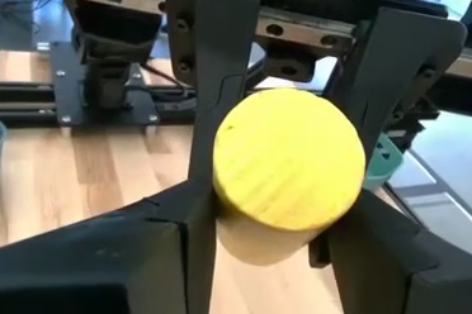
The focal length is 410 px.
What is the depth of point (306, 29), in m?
0.149
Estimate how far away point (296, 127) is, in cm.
7.8
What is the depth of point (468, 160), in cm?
244.6
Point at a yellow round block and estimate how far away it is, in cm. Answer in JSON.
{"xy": [289, 150], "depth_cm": 7.6}
